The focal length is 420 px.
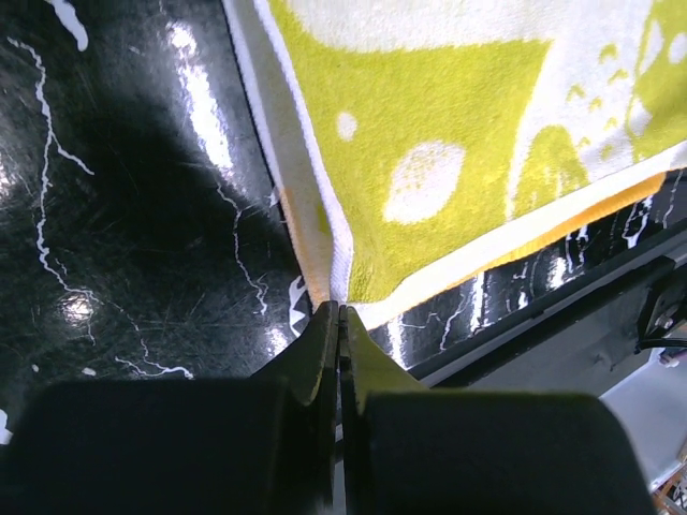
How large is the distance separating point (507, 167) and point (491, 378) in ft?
0.490

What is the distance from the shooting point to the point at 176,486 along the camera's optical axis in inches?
1.16

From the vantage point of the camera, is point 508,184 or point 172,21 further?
point 508,184

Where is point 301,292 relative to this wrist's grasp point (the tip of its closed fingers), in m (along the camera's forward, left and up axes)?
(0.020, 0.016, 0.007)

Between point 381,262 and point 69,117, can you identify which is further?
point 381,262

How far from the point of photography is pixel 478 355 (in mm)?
264

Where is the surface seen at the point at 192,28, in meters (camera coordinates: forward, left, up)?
(0.113, 0.042, 0.064)

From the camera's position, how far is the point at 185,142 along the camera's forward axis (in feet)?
0.408

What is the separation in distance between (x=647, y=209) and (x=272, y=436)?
0.325 metres

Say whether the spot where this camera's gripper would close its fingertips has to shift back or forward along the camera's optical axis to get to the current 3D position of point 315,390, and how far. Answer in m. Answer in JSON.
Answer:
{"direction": "back", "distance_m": 0.077}

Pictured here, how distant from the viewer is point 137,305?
0.457ft

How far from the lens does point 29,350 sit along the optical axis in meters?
0.129

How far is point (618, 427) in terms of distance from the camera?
33 millimetres

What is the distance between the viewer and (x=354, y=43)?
0.133 metres

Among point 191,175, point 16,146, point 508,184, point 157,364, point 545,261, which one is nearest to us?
point 16,146

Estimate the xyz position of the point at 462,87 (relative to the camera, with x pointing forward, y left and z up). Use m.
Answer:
(0.156, -0.044, 0.065)

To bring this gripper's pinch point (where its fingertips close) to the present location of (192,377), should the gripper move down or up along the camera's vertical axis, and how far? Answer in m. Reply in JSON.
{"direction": "down", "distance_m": 0.026}

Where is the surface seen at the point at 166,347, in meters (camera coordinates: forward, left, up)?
(0.151, 0.065, -0.031)

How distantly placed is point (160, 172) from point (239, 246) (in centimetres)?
3.6

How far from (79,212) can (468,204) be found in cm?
14.2

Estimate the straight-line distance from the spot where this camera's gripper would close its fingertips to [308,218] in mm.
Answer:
37

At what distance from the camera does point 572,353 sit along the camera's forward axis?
1.031ft

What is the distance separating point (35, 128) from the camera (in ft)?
0.348

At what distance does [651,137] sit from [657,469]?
0.670m

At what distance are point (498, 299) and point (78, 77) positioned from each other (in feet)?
0.711

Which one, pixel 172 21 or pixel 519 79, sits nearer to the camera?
pixel 172 21

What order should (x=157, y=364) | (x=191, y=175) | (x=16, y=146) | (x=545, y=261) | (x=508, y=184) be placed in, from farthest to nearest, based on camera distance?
(x=545, y=261), (x=508, y=184), (x=157, y=364), (x=191, y=175), (x=16, y=146)
